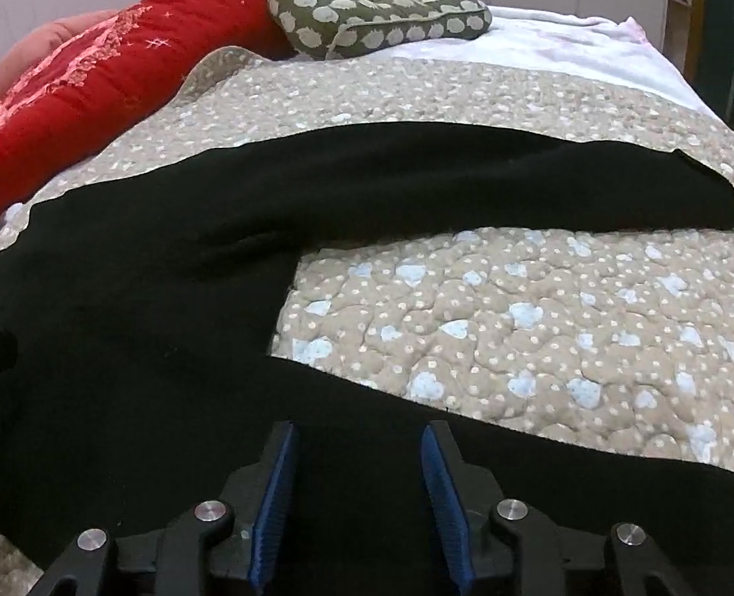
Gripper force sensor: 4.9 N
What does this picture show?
A black garment is spread out on a bed with a beige heart-patterned quilt, with pillows behind it and a gripper's two fingers in front.
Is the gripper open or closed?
It is open.
Which is nearest the camera out of point column 318, row 537 and point column 121, row 548?
point column 121, row 548
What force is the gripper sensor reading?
4.9 N
What is the Euclidean distance between point column 190, row 540 and the long red bolster located at column 100, row 80? (Unit: metres) No need to be exact.
around 0.58 metres
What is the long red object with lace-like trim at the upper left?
A bolster or long pillow.
